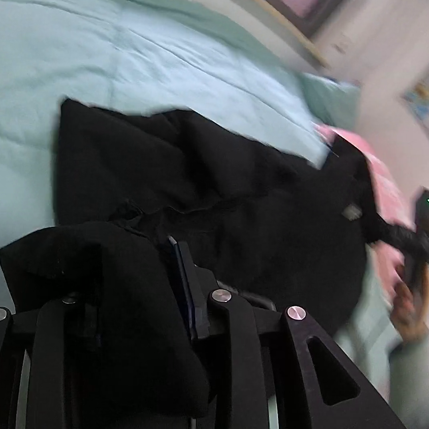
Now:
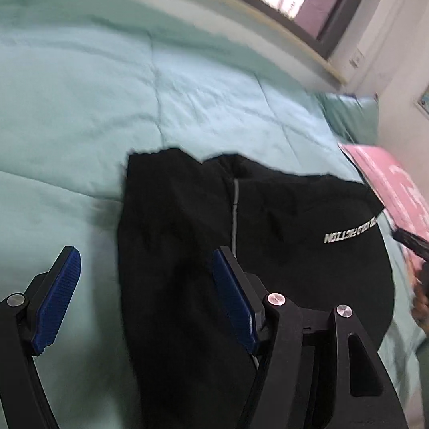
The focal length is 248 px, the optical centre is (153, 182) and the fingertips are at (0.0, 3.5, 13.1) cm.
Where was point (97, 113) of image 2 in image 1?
[42, 63]
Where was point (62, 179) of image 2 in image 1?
out of view
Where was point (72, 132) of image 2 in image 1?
[11, 80]
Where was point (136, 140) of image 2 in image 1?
[78, 91]
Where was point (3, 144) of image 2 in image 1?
out of view
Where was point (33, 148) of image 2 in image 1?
out of view
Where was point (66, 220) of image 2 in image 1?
out of view
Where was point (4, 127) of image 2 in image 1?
out of view
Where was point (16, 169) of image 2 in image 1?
out of view
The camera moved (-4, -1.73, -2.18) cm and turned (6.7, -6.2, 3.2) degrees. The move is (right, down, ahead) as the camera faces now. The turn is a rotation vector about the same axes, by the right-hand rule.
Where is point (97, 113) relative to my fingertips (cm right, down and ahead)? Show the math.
In image 1: (42, 63)
Lens distortion: too large to triangulate
Depth by eye ~ 30.5 cm
Right of the camera ~ -7.3 cm
Down from the camera ~ -8.9 cm
Offset = (right, down, depth) - fingertips = (-7.3, -8.9, 30.5) - (0.0, 3.5, 13.1) = (-7.3, -12.4, 17.4) cm
If I closed now, would that point be between the fingertips? no
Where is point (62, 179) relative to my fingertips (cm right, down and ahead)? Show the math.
In image 1: out of view, so can't triangulate
Depth by eye ~ 22.9 cm
Right of the camera ~ -8.8 cm
Down from the camera ~ -0.3 cm
Offset = (right, down, depth) - fingertips = (-8.8, -0.3, 22.9) - (0.0, 3.5, 13.1) = (-8.8, -3.8, 9.8) cm
If I closed now, would that point be between the fingertips? no
